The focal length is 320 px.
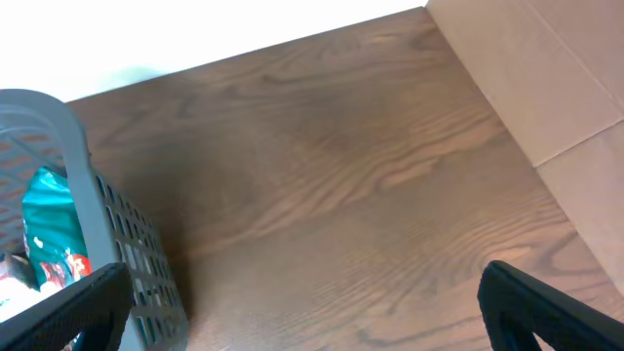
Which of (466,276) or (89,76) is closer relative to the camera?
(466,276)

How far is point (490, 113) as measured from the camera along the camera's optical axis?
23.71 inches

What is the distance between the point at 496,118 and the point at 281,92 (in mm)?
413

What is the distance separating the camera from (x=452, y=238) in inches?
20.18

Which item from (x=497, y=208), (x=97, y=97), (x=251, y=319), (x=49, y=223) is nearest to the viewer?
(x=49, y=223)

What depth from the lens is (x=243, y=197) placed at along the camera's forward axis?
52.3 centimetres

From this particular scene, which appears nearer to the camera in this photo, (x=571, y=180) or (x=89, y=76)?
(x=571, y=180)

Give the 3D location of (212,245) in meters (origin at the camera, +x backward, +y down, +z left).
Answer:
(-0.493, 0.111, 0.152)

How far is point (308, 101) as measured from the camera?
1.948ft

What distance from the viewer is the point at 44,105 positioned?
256 millimetres

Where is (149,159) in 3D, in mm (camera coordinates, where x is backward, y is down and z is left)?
(-541, -25, 274)

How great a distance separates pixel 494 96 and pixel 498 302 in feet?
2.026

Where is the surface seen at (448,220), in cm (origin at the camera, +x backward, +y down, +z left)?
(-52.3, 7.7, -23.2)

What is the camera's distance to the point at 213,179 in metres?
0.531

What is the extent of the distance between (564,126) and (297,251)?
461 millimetres

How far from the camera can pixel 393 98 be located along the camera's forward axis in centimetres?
60.4

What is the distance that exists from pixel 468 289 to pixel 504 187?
19.2 cm

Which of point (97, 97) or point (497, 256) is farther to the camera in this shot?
point (97, 97)

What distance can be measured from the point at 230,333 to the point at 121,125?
40.3cm

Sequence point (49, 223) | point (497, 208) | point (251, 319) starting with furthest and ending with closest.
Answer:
point (497, 208), point (251, 319), point (49, 223)

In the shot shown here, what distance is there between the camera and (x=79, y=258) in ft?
0.893

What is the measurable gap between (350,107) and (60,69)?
49.4 cm

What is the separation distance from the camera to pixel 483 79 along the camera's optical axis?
61.1cm
